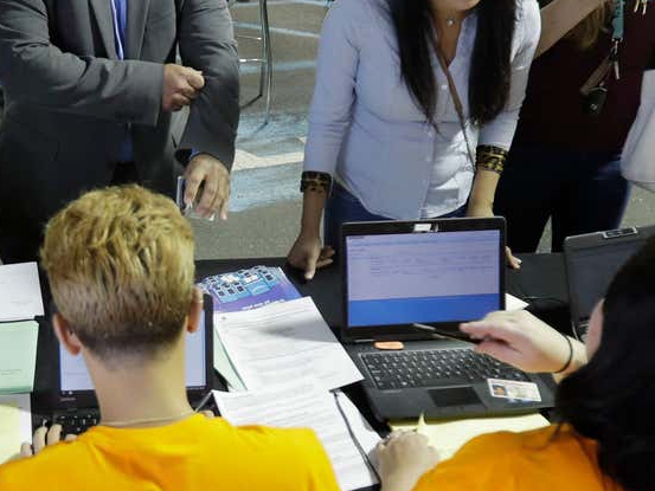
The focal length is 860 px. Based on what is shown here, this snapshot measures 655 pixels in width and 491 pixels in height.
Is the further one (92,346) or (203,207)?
(203,207)

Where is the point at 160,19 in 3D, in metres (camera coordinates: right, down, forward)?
(-0.39, -0.52, 1.96)

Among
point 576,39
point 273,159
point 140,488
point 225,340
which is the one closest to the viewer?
point 140,488

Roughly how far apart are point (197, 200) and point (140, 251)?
90 centimetres

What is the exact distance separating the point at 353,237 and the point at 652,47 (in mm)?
1055

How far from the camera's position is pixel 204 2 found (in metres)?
2.02

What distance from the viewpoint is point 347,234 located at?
1.65 metres

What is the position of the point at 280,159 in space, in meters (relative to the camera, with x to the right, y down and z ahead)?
(-0.24, -0.40, 4.04)

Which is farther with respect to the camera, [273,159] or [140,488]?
[273,159]

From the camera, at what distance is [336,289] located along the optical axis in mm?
1866

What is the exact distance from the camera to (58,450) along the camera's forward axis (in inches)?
36.0

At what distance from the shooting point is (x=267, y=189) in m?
3.75

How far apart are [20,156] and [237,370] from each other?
80cm

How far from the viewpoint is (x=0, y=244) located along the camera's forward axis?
2.13 m

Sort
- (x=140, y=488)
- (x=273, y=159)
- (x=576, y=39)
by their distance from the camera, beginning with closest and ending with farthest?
1. (x=140, y=488)
2. (x=576, y=39)
3. (x=273, y=159)

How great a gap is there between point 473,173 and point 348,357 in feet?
1.99

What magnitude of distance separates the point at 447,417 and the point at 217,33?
1.03 metres

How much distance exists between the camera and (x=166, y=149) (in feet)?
6.72

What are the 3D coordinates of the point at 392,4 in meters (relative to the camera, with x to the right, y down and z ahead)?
(0.12, -0.50, 1.84)

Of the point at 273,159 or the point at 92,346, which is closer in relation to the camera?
the point at 92,346

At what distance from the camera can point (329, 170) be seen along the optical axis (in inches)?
76.9

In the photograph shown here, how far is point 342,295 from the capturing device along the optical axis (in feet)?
5.55

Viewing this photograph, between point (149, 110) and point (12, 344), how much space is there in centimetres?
59
